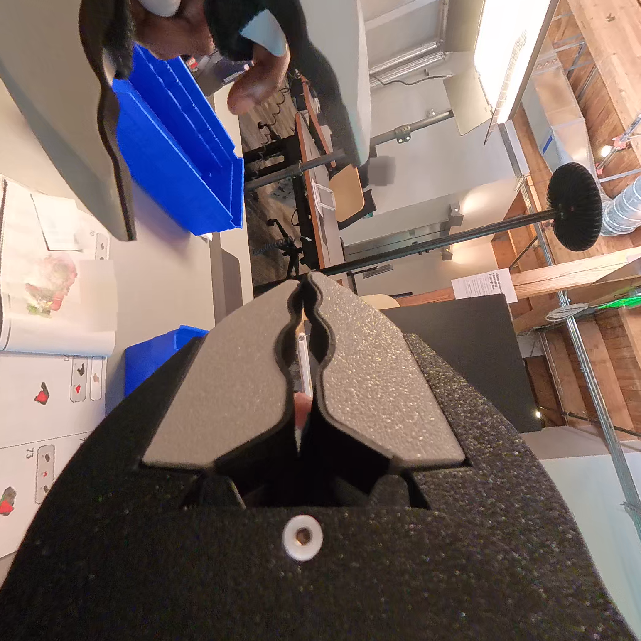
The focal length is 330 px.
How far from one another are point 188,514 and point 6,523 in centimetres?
39.4

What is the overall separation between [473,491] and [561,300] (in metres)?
4.696

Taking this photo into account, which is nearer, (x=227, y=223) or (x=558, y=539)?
(x=558, y=539)

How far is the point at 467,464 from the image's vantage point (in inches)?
2.59

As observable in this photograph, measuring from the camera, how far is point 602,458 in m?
4.021

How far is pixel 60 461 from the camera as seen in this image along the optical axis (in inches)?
14.01

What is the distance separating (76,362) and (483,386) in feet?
2.316

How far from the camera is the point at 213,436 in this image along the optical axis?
69 mm

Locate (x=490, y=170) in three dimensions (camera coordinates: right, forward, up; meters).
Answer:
(2.410, 4.777, 2.153)

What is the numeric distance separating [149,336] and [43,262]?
0.177 metres

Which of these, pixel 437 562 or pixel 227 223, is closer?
pixel 437 562

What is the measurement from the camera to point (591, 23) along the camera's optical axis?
2.878 m

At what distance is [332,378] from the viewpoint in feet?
0.270

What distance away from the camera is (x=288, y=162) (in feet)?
8.219

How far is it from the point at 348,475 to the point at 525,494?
32 mm

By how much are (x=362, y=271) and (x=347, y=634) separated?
365.9cm

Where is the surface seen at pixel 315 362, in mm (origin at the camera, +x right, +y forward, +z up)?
(-13, 715, -86)

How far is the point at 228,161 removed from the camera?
0.727m

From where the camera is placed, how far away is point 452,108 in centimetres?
81.4

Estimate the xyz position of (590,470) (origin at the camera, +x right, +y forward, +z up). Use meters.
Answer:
(3.082, 4.040, -1.698)
